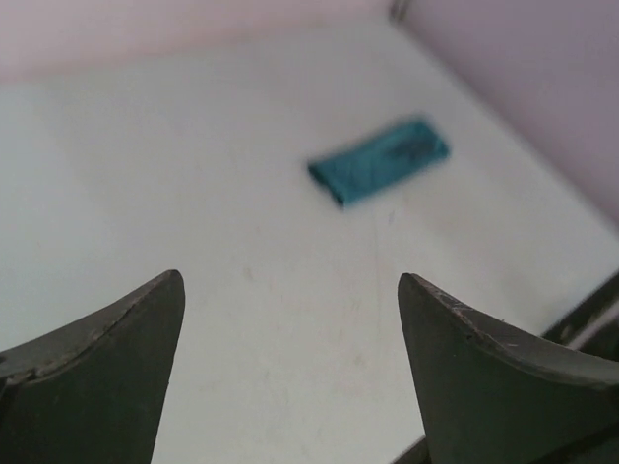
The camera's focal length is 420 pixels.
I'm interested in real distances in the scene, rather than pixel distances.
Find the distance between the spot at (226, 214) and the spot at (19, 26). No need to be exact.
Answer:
Approximately 0.38 m
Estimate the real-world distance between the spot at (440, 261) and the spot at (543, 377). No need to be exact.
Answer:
Approximately 0.58 m
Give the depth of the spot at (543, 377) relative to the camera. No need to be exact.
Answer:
Approximately 0.07 m
